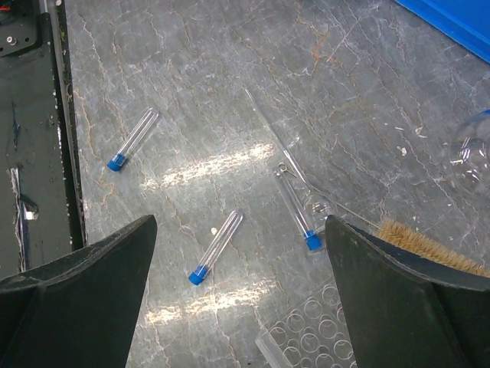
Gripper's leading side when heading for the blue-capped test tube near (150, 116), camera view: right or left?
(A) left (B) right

(A) left

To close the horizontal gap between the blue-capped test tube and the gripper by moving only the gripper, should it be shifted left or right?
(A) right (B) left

(B) left

